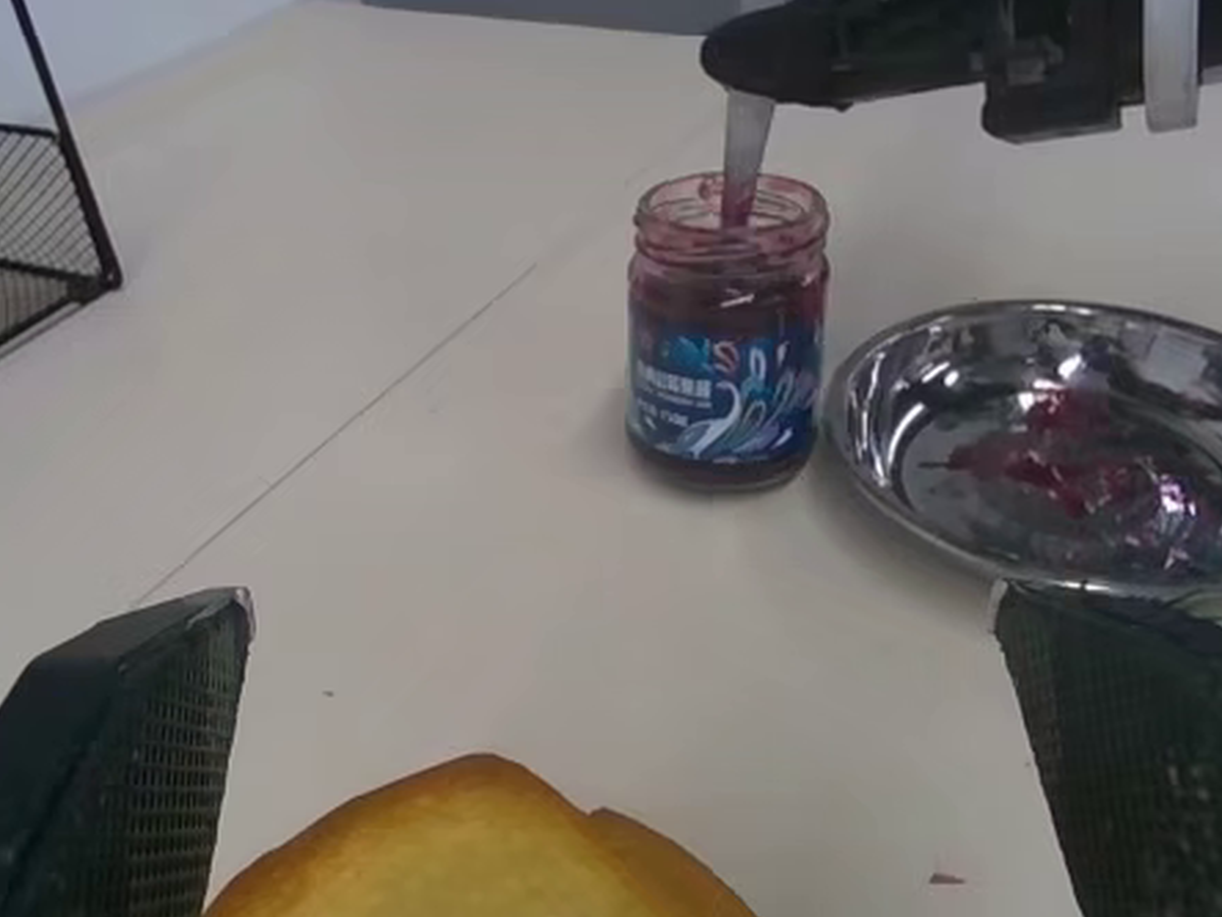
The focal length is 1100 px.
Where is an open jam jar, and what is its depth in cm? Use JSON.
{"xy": [727, 329], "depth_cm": 28.4}
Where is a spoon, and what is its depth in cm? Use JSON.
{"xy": [744, 139], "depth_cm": 27.9}
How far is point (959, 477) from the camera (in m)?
0.31
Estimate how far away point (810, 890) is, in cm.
22.6
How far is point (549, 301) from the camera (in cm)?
43.1
